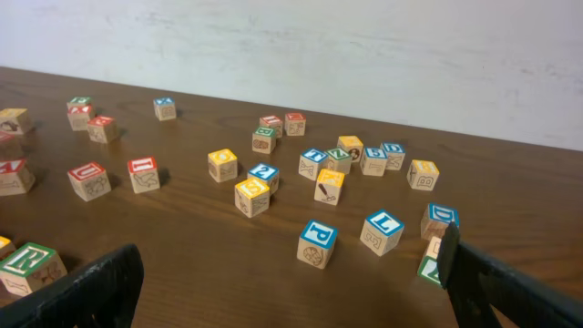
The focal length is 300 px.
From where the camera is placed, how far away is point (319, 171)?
40.5cm

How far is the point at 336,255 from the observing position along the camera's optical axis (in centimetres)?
30.8

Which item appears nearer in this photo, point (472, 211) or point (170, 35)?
point (472, 211)

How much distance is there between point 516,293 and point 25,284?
31.5cm

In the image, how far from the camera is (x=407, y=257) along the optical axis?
314mm

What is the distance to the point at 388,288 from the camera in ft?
0.92

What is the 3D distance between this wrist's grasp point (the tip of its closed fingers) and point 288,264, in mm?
209

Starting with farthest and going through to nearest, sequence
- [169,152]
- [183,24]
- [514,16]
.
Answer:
1. [183,24]
2. [514,16]
3. [169,152]

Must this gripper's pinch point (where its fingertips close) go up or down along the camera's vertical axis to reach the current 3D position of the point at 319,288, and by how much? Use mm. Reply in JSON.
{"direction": "down", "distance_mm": 82}

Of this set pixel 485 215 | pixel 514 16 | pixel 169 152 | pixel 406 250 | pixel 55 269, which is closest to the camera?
pixel 55 269

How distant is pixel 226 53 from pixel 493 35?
1.578ft

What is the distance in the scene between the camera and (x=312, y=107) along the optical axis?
618 mm

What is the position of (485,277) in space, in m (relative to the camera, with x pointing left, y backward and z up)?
(-0.052, -0.077, -0.030)

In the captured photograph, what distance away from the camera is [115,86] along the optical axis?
655 mm

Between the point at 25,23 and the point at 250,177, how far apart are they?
672mm

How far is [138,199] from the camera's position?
0.35 m

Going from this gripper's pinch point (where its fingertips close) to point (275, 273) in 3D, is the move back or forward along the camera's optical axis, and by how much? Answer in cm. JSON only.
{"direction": "forward", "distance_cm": 18.8}

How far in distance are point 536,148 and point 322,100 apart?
424 mm

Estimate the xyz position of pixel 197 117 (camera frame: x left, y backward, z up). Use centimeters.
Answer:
(17.2, -55.4, 8.6)

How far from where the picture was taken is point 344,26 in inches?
20.80

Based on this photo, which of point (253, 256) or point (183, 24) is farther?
point (183, 24)

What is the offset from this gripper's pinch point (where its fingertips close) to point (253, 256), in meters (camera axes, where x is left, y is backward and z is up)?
(0.035, -0.203, -0.060)

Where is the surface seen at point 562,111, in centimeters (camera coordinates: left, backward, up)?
(-50.5, -53.9, 9.4)

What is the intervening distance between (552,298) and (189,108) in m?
0.59

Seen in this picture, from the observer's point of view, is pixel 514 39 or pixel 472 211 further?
pixel 514 39

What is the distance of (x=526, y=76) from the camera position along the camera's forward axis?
519 millimetres

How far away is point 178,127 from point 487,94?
1.857ft
